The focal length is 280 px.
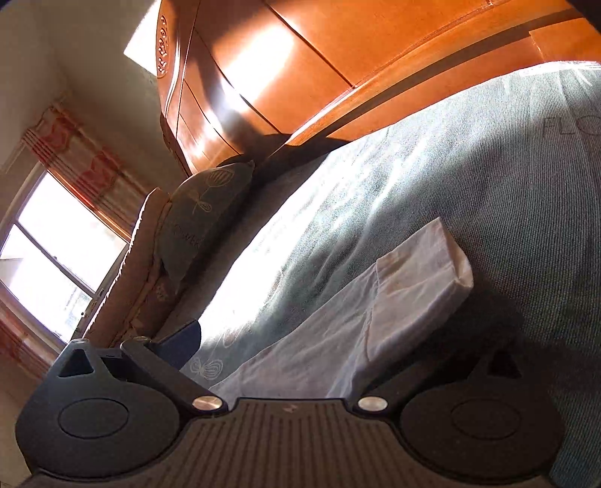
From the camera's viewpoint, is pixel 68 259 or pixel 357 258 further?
pixel 68 259

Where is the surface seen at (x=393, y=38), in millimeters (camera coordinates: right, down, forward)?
(119, -253, 233)

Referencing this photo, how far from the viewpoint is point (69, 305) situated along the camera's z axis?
2.037 m

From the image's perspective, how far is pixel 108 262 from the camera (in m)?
2.184

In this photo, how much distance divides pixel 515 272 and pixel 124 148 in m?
2.700

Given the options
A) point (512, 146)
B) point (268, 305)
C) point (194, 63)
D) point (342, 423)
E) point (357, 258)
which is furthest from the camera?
point (194, 63)

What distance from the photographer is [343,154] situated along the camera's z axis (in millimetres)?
414

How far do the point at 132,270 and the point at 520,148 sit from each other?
3.217ft

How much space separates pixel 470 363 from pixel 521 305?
3.9 cm

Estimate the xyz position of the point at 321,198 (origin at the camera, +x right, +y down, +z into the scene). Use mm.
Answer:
(42, -80, 368)

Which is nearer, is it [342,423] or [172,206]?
[342,423]

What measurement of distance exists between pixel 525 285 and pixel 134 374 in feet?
0.493

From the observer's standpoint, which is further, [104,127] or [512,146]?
[104,127]

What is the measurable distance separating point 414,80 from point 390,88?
3.8 centimetres

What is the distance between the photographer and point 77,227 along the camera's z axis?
2.032m

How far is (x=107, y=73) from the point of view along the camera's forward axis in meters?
1.136

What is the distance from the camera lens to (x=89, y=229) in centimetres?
208.5

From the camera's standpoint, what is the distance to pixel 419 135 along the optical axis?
0.244 meters

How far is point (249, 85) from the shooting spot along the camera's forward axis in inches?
19.10

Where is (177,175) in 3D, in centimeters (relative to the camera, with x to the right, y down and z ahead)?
(-97.1, -71.2, 220.3)

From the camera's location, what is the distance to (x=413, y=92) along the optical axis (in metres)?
0.276

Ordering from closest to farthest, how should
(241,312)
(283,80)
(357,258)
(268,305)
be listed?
(357,258) → (268,305) → (241,312) → (283,80)

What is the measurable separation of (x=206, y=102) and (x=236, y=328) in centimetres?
65.2
